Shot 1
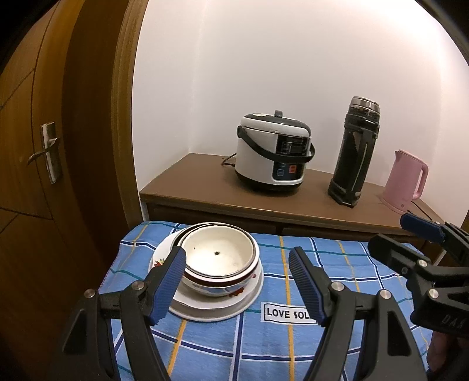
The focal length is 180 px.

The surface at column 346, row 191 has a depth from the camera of 0.467 metres.
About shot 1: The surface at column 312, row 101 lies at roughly 0.619 metres from the camera.
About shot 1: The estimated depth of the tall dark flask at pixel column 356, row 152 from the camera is 0.412 metres.
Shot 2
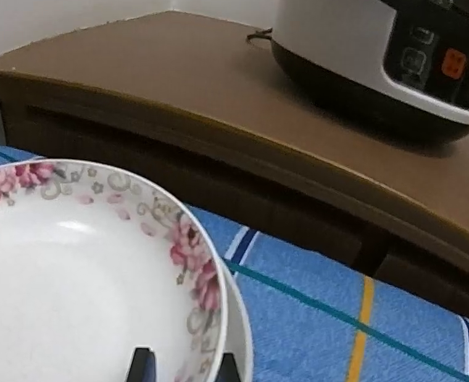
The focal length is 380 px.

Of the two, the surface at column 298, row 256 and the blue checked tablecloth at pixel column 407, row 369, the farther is the surface at column 298, row 256.
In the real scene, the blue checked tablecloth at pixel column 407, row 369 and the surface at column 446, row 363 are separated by 0.032 metres, point to point.
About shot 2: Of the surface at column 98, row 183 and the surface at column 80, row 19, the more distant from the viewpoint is the surface at column 80, row 19.
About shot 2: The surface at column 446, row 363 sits 0.177 metres from the camera.
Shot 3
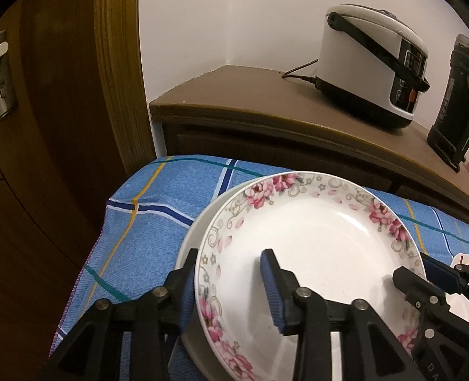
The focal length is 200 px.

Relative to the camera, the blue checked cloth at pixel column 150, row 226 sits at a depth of 0.146 metres.
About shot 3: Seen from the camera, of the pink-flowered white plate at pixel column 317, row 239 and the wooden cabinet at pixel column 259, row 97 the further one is the wooden cabinet.
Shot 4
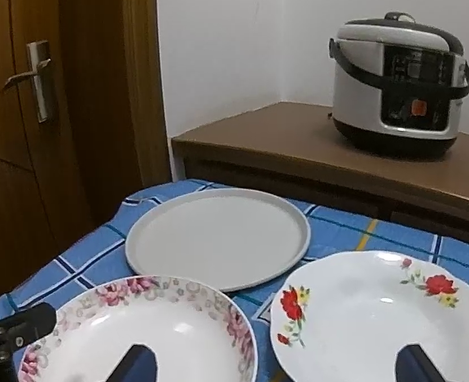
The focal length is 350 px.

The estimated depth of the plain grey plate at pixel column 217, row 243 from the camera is 0.372 metres.
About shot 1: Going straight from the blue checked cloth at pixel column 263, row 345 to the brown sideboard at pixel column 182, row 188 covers 0.417 metres.
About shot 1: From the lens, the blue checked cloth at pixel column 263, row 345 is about 0.190 metres away.
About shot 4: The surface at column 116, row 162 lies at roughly 0.592 metres from the camera.
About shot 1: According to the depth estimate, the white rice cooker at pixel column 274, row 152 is 0.420 metres from the camera.
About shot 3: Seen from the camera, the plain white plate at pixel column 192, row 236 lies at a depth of 0.131 metres.
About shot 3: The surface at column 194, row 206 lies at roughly 0.163 metres from the camera.
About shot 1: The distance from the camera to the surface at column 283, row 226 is 0.444 metres.
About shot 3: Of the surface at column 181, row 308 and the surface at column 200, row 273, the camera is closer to the surface at column 181, row 308.
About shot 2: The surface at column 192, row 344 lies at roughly 0.126 metres from the camera.
